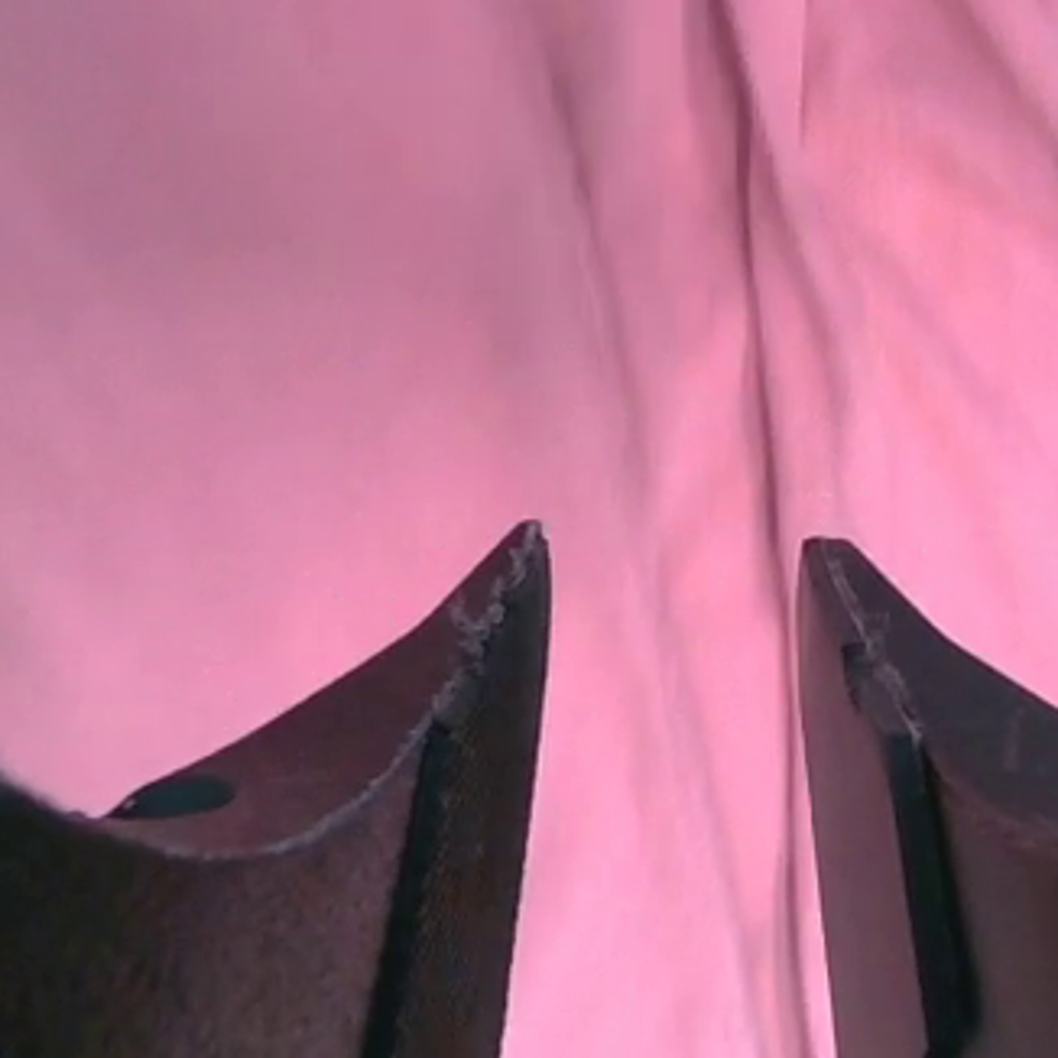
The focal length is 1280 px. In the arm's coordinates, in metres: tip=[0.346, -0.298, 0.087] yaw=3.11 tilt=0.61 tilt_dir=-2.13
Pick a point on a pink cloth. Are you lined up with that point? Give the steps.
Pink cloth: pixel (322, 98)
Where the gripper would land, going straight down: (546, 373)
Gap right in the picture ≈ -0.030 m
Gap up in the picture ≈ 0.046 m
Picture right, in the arm's axes = (cos(yaw), sin(yaw)) = (cos(3.11), sin(3.11)) = (-1.000, 0.032)
Picture up, in the arm's axes = (-sin(yaw), cos(yaw)) = (-0.032, -1.000)
Move = gap right × picture right + gap up × picture up = -0.030 × (-1.000, 0.032) + 0.046 × (-0.032, -1.000) = (0.029, -0.047) m
Target = tip + move = (0.346, -0.298) + (0.029, -0.047) = (0.375, -0.345) m
Length of the move = √(0.029² + (-0.047)²) = 0.055 m
Lined up (within 0.02 m)? 0.055 ≥ 0.02, so no
